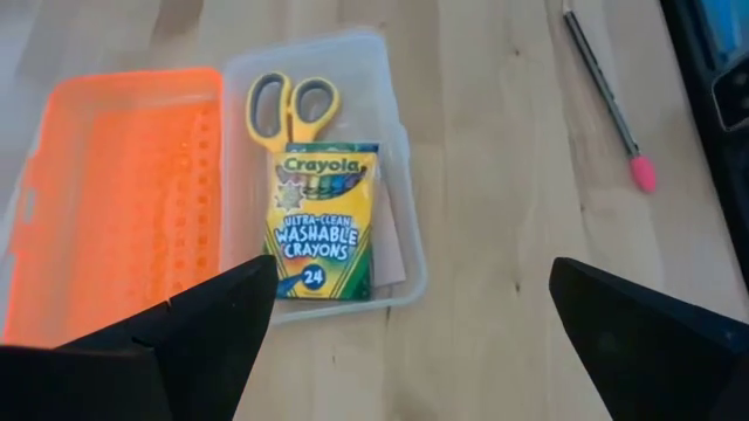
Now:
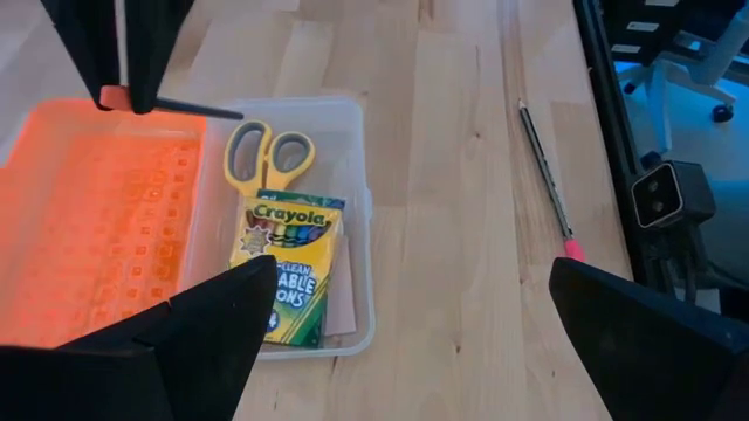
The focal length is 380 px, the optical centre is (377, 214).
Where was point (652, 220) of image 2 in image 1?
[737, 121]
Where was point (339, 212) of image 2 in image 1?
[374, 155]
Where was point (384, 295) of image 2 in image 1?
[432, 239]
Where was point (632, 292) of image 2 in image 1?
on the gripper
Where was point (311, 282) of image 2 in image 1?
[354, 233]
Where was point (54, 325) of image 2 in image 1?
[113, 302]
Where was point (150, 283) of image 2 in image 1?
[194, 253]
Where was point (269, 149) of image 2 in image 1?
[291, 100]
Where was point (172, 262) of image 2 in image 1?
[212, 229]
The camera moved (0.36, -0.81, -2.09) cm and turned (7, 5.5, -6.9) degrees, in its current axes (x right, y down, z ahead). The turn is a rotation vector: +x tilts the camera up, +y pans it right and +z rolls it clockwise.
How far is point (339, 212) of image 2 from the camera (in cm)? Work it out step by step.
Same point in image 1: (374, 155)
Lens distortion: small
Without the rotation = (374, 155) rotated by (-7, -5.5, 6.9) degrees = (342, 200)
Parallax in y = 200 − 212 = -12 px
Pixels from centre = 200 − 214 = -14 px
Depth = (focal length × move down − pixels from centre × move ahead) / parallax = (380 × (-0.81) − (-14) × (-2.09)) / (-12) = (-307.8 − 29.26) / (-12) = -337.06 / (-12) = 28.1 cm
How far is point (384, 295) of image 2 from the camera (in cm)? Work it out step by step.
Same point in image 1: (432, 239)
Lens distortion: small
Without the rotation = (432, 239) rotated by (-7, -5.5, 6.9) degrees = (390, 290)
Parallax in x = 390 − 384 = 6 px, too small to triangulate
Depth by eye ≈ 29.7 cm
